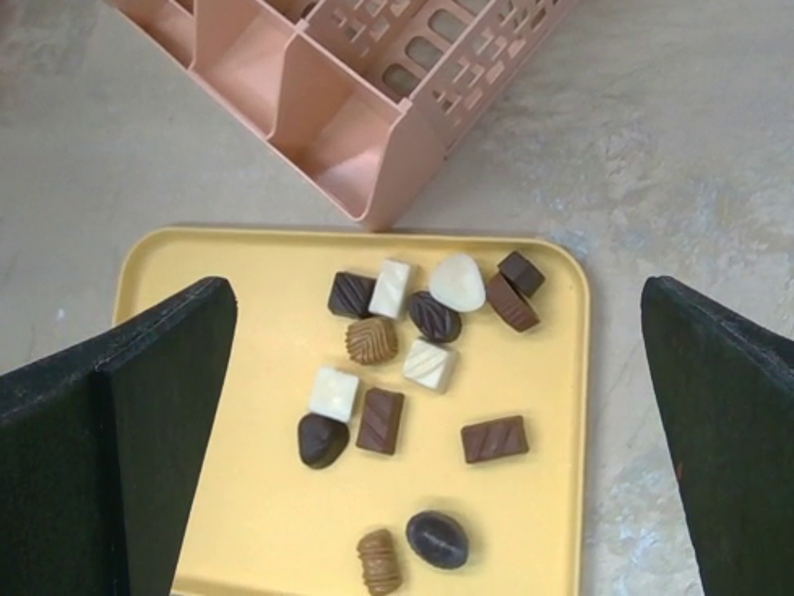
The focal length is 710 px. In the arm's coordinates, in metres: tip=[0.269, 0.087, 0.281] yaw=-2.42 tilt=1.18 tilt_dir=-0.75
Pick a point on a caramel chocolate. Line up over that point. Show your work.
Caramel chocolate: pixel (513, 310)
Going straight down, the gripper lands at: (554, 366)
Gap right in the picture ≈ -0.020 m
Gap up in the picture ≈ 0.029 m
Picture right, in the arm's axes = (cos(yaw), sin(yaw)) = (cos(-2.42), sin(-2.42)) = (-0.751, -0.661)
Picture up, in the arm's axes = (-sin(yaw), cos(yaw)) = (0.661, -0.751)
Move = gap right * picture right + gap up * picture up = -0.020 * (-0.751, -0.661) + 0.029 * (0.661, -0.751) = (0.034, -0.009) m
Goal = tip + move = (0.269, 0.087) + (0.034, -0.009) = (0.303, 0.078) m
Distance to move = sqrt(0.034^2 + (-0.009)^2) = 0.035 m
Already lined up (within 0.02 m)? 0.035 >= 0.02, so no
